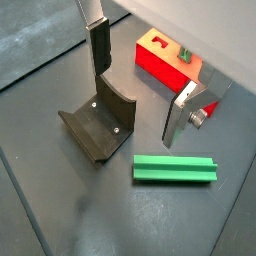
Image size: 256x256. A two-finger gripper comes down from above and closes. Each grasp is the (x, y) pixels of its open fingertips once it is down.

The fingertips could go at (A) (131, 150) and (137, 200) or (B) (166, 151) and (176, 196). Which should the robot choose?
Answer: B

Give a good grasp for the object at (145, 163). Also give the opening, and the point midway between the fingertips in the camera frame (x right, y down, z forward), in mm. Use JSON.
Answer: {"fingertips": [[170, 155], [175, 191]], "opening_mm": 55, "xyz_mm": [92, 64, 298]}

